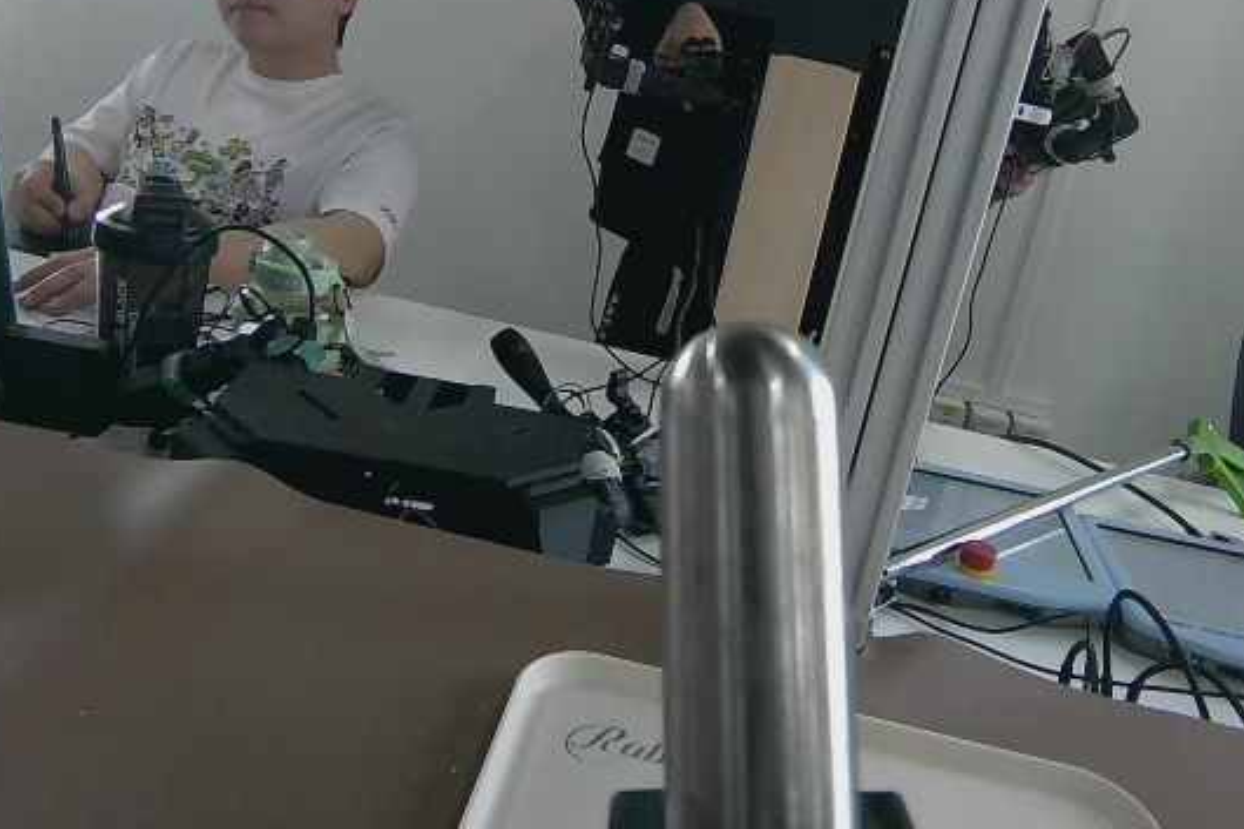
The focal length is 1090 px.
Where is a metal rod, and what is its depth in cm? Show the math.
Location: (761, 752)
Edge pixels: (666, 578), (844, 577)
Span in the image = √((844 − 666)² + (578 − 577)²) = 178 px
True span ≈ 1.8 cm
Distance from the camera = focal length × true span ÷ span in the image = 1090 × 1.8 ÷ 178 = 11.0 cm
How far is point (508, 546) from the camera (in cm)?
69.6
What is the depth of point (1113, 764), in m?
0.562
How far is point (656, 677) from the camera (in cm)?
53.8
